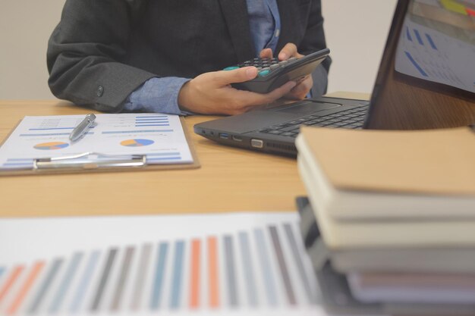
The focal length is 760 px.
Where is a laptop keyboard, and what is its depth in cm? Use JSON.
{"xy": [321, 121], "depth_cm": 92.5}
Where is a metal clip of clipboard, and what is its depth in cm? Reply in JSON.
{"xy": [89, 162], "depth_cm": 79.3}
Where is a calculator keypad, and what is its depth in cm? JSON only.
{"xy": [263, 65], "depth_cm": 105.5}
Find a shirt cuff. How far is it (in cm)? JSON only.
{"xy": [157, 96], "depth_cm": 104.1}
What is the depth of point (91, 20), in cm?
112.4
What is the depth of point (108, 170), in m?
0.792
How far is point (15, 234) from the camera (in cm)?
66.6
